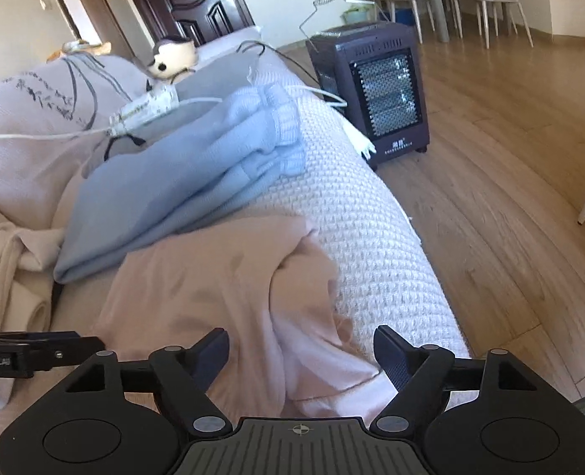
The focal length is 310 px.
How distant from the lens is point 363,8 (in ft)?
8.733

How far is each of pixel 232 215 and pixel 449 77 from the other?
1603 millimetres

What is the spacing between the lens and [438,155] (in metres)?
0.900

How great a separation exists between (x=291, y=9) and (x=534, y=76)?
8.455 ft

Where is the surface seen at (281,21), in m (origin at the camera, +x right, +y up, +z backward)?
(-0.138, 2.358, -2.787)

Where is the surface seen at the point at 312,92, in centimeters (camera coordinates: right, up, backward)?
(4.0, 30.2, -59.7)

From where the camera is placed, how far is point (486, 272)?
58.0 centimetres

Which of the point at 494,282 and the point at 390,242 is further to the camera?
the point at 494,282

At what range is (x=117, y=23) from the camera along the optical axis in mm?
1953

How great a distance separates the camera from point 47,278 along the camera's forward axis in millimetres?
322

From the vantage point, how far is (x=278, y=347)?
0.510 ft

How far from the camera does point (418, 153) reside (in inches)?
36.80

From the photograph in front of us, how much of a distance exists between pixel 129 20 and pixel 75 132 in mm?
2509

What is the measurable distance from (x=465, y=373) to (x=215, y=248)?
195 millimetres

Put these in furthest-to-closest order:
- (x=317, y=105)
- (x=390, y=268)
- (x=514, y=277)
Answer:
(x=514, y=277)
(x=317, y=105)
(x=390, y=268)

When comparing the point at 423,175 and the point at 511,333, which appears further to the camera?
the point at 423,175

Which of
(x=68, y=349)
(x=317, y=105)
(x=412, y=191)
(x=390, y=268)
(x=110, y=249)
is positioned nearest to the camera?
(x=68, y=349)

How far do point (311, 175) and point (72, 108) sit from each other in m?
0.969

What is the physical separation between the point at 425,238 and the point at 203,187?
59.2 centimetres

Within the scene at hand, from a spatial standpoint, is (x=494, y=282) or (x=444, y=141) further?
(x=444, y=141)

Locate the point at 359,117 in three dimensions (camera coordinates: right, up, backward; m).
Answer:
(0.184, 0.336, -0.811)

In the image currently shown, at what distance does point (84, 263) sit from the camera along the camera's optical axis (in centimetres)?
30.3

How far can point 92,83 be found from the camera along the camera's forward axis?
0.955 metres
